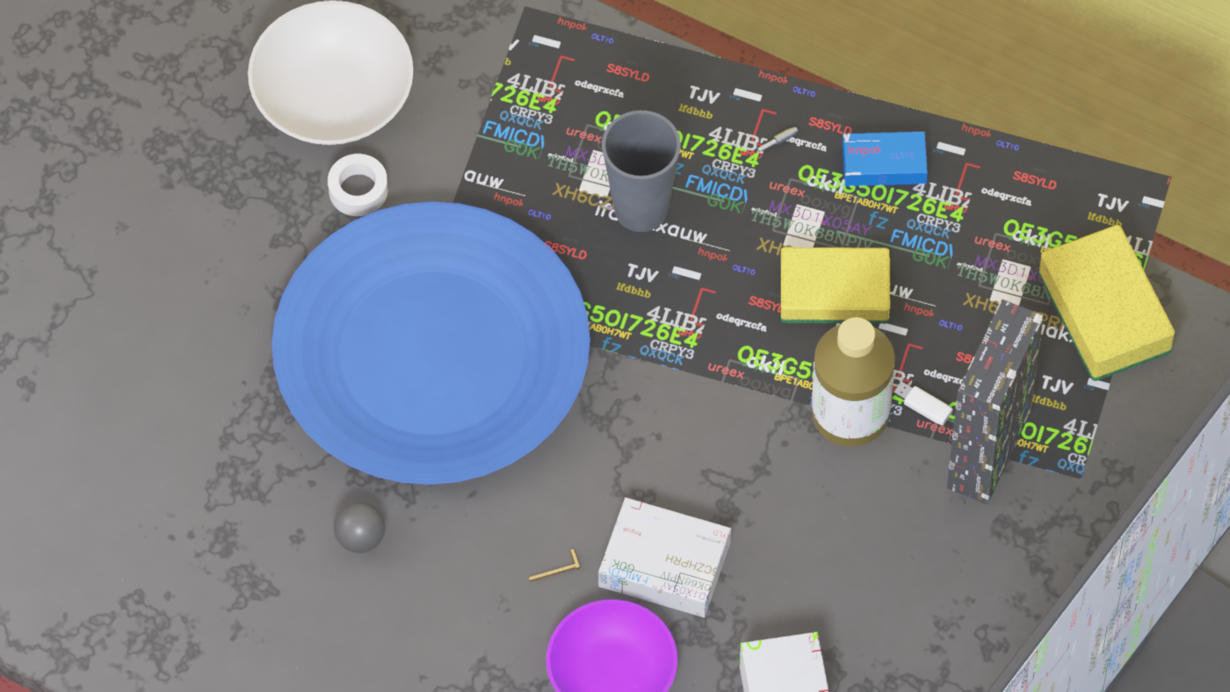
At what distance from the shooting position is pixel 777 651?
14.759 feet

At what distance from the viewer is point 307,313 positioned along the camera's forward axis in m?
4.68

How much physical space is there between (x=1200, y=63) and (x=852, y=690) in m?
0.88

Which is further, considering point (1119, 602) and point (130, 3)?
point (130, 3)

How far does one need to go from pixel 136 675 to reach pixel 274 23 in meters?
0.61

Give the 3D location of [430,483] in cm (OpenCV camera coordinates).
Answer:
(-15.4, 11.4, 460.0)

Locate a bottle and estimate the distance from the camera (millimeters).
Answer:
[852, 383], 4549 millimeters

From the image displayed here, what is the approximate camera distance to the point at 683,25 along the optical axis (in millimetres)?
5559

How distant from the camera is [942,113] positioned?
5.47 metres

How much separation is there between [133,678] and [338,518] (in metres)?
0.21

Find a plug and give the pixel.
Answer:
(779, 138)

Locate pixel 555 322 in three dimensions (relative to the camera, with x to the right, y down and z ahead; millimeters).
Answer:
(-50, -20, 4679)

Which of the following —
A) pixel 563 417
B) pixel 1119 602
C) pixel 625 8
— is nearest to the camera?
pixel 1119 602

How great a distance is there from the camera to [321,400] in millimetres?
4649

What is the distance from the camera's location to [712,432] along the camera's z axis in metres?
4.65

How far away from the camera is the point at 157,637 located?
4564 mm

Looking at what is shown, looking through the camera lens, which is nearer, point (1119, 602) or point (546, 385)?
point (1119, 602)

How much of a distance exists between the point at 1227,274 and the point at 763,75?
2.615 ft

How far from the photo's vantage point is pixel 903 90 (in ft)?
17.94
